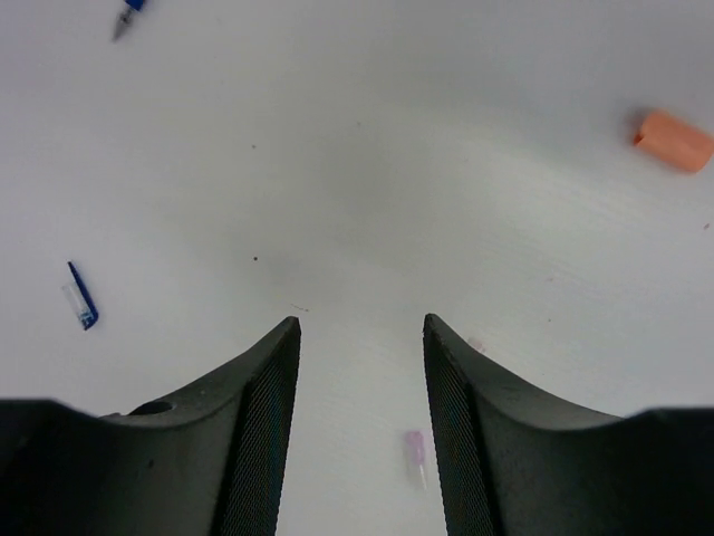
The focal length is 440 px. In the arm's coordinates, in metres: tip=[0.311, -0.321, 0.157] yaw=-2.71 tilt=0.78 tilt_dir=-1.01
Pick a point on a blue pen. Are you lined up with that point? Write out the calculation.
Blue pen: pixel (119, 28)
Where the gripper would land if lowered vertically: (388, 275)
Offset right in the picture ≈ -0.177 m
Offset up in the picture ≈ 0.164 m
Picture right, in the arm's axes = (cos(yaw), sin(yaw)) = (cos(-2.71), sin(-2.71)) = (-0.908, -0.418)
Picture up, in the arm's axes = (-sin(yaw), cos(yaw)) = (0.418, -0.908)
Move = offset right × picture right + offset up × picture up = -0.177 × (-0.908, -0.418) + 0.164 × (0.418, -0.908) = (0.229, -0.075) m
Goal = tip + move = (0.311, -0.321) + (0.229, -0.075) = (0.540, -0.396) m
Distance to move = √(0.229² + (-0.075)²) = 0.241 m
Lined up (within 0.02 m)? 0.241 ≥ 0.02, so no
